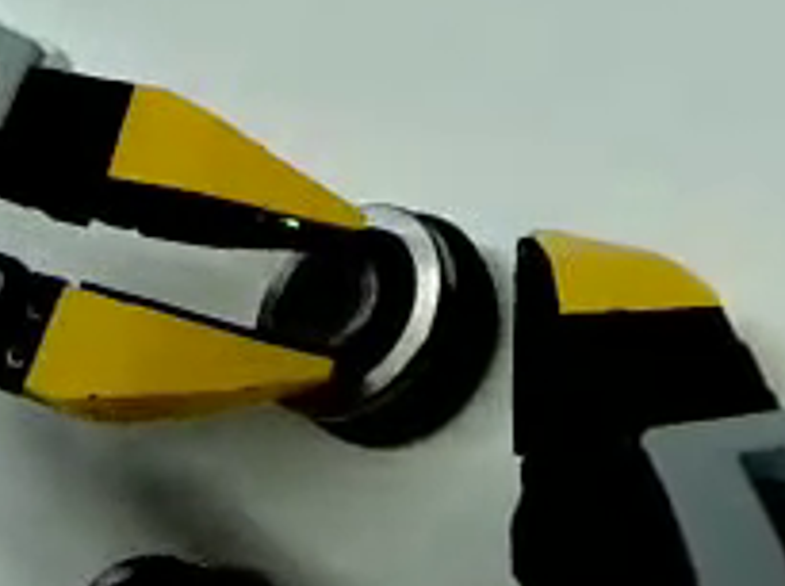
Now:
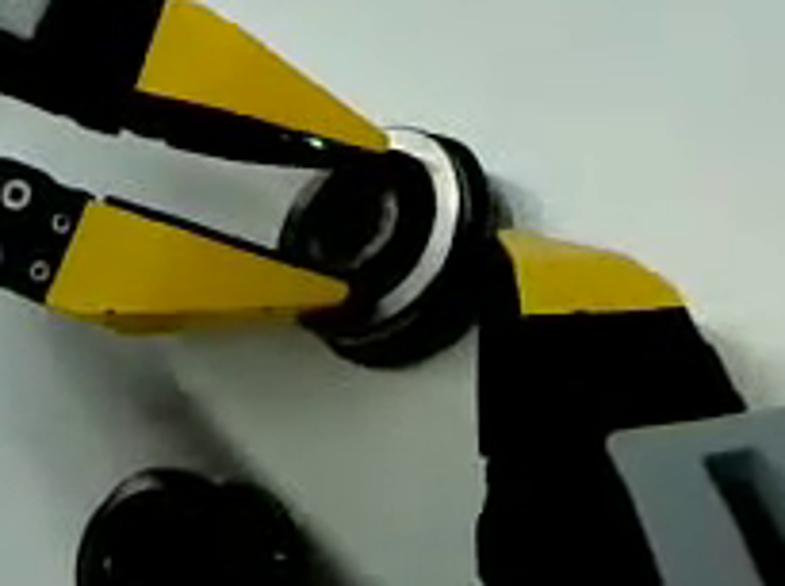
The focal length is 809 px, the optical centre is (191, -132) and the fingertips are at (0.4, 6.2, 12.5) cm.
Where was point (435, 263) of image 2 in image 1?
[419, 335]
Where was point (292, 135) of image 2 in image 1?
[268, 216]
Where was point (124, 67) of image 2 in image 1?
[95, 154]
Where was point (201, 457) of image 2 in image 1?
[186, 543]
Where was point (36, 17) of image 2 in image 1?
[4, 106]
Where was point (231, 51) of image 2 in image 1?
[203, 136]
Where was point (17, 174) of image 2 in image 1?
out of view
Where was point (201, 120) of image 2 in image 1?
[175, 205]
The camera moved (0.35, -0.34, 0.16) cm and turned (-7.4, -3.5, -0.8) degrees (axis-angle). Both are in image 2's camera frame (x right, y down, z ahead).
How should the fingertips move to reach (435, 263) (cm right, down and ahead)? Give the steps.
Match in image 1: (419, 335)
Lens distortion: too large to triangulate
Estimated depth ≈ 11.5 cm
Right of the camera ≈ 3.9 cm
Down from the camera ≈ 6.4 cm
From the fingertips = (right, down, depth) - fingertips = (3.9, 6.4, 11.5) - (0.4, 6.2, 12.5) = (3.5, 0.2, -1.0) cm
Between the fingers? maybe
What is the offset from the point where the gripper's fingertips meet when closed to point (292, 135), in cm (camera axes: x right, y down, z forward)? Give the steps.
Match in image 1: (268, 216)
Lens distortion: too large to triangulate
Estimated depth ≈ 13.8 cm
Right of the camera ≈ 1.8 cm
Down from the camera ≈ 4.8 cm
From the fingertips = (right, down, depth) - fingertips = (1.8, 4.8, 13.8) - (0.4, 6.2, 12.5) = (1.4, -1.4, 1.3) cm
Between the fingers? maybe
